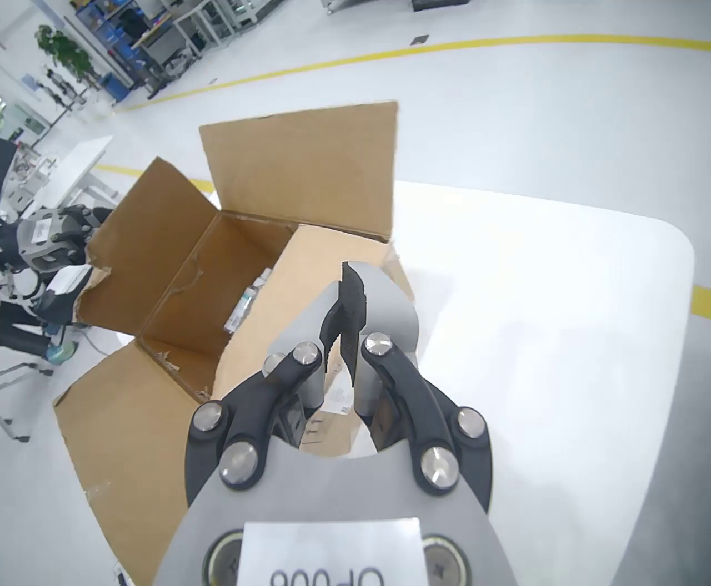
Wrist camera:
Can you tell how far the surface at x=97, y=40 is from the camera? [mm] Somewhere near 3432 mm.
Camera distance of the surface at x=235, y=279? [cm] The depth is 47.7 cm.
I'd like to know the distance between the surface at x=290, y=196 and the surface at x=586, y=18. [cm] Around 244.3 cm, point to point.
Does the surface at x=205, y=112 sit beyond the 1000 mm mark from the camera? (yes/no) Yes.
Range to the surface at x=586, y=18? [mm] About 1394 mm from the camera.
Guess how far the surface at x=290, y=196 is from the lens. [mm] The depth is 321 mm.
